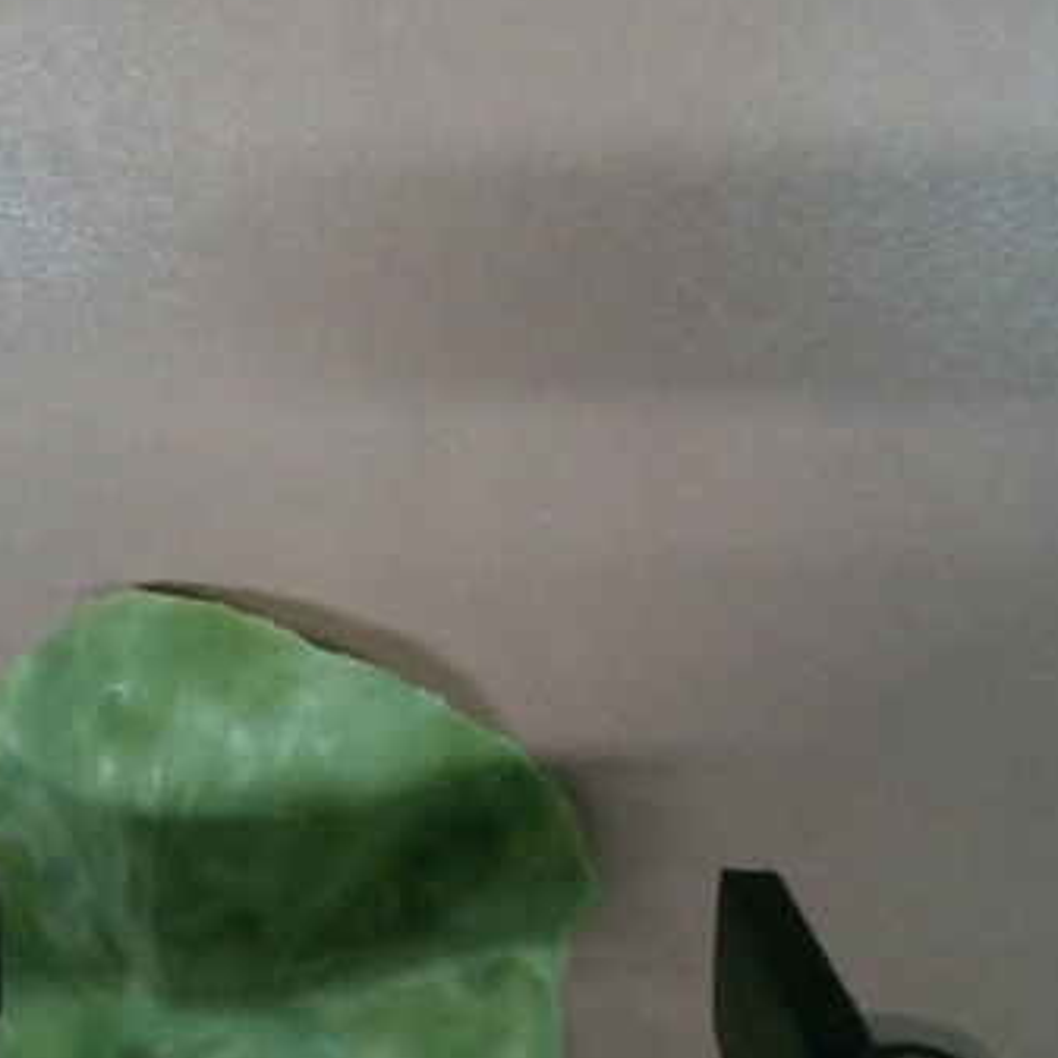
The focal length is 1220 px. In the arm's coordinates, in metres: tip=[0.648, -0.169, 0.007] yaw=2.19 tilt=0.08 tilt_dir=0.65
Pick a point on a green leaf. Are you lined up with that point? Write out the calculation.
Green leaf: pixel (294, 892)
Where the gripper would land: (360, 913)
Gap right in the image ≈ -0.009 m
Gap up in the image ≈ 0.004 m
Image right, in the arm's axes = (cos(yaw), sin(yaw)) = (cos(2.19), sin(2.19)) = (-0.580, 0.814)
Image up, in the arm's axes = (-sin(yaw), cos(yaw)) = (-0.814, -0.580)
Move = gap right · image right + gap up · image up = -0.009 · (-0.580, 0.814) + 0.004 · (-0.814, -0.580) = (0.002, -0.010) m
New position = tip + move = (0.648, -0.169) + (0.002, -0.010) = (0.650, -0.179) m
Distance to move = √(0.002² + (-0.010)²) = 0.010 m
Lined up (within 0.02 m)? 0.010 < 0.02, so yes
